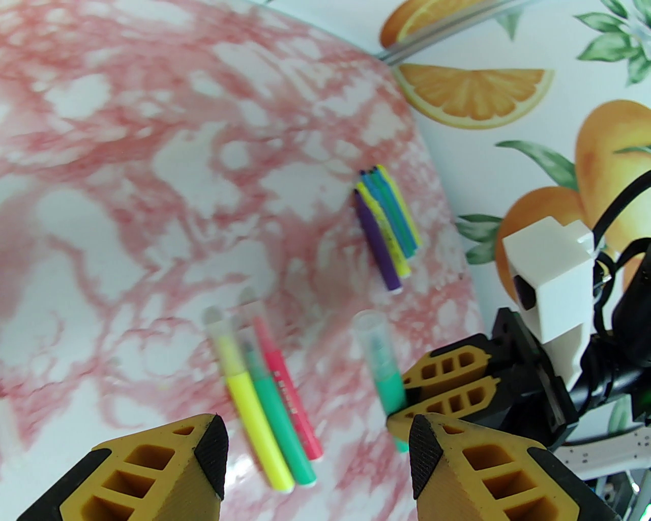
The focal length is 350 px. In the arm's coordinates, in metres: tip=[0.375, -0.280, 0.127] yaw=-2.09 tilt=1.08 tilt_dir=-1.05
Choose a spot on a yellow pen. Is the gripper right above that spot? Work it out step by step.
Yellow pen: at (257, 423)
Spot straight below the gripper: (153, 399)
Gap right in the picture ≈ 0.068 m
Gap up in the picture ≈ -0.011 m
Picture right, in the arm's axes = (cos(yaw), sin(yaw)) = (cos(-2.09), sin(-2.09)) = (-0.496, -0.868)
Picture up, in the arm's axes = (-sin(yaw), cos(yaw)) = (0.868, -0.496)
Move = gap right × picture right + gap up × picture up = 0.068 × (-0.496, -0.868) + (-0.011) × (0.868, -0.496) = (-0.043, -0.054) m
New position = tip + move = (0.375, -0.280) + (-0.043, -0.054) = (0.332, -0.334) m
Length of the move = √((-0.043)² + (-0.054)²) = 0.069 m
Lined up (within 0.02 m)? 0.069 ≥ 0.02, so no
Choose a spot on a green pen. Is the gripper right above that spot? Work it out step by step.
Green pen: at (280, 423)
Spot straight below the gripper: (153, 399)
Gap right in the picture ≈ 0.087 m
Gap up in the picture ≈ -0.011 m
Picture right, in the arm's axes = (cos(yaw), sin(yaw)) = (cos(-2.09), sin(-2.09)) = (-0.496, -0.868)
Picture up, in the arm's axes = (-sin(yaw), cos(yaw)) = (0.868, -0.496)
Move = gap right × picture right + gap up × picture up = 0.087 × (-0.496, -0.868) + (-0.011) × (0.868, -0.496) = (-0.053, -0.070) m
New position = tip + move = (0.375, -0.280) + (-0.053, -0.070) = (0.322, -0.350) m
Length of the move = √((-0.053)² + (-0.070)²) = 0.088 m
Lined up (within 0.02 m)? 0.088 ≥ 0.02, so no
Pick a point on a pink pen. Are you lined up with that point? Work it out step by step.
Pink pen: at (290, 402)
Spot straight below the gripper: (153, 399)
Gap right in the picture ≈ 0.096 m
Gap up in the picture ≈ 0.004 m
Picture right, in the arm's axes = (cos(yaw), sin(yaw)) = (cos(-2.09), sin(-2.09)) = (-0.496, -0.868)
Picture up, in the arm's axes = (-sin(yaw), cos(yaw)) = (0.868, -0.496)
Move = gap right × picture right + gap up × picture up = 0.096 × (-0.496, -0.868) + 0.004 × (0.868, -0.496) = (-0.044, -0.085) m
New position = tip + move = (0.375, -0.280) + (-0.044, -0.085) = (0.331, -0.365) m
Length of the move = √((-0.044)² + (-0.085)²) = 0.096 m
Lined up (within 0.02 m)? 0.096 ≥ 0.02, so no
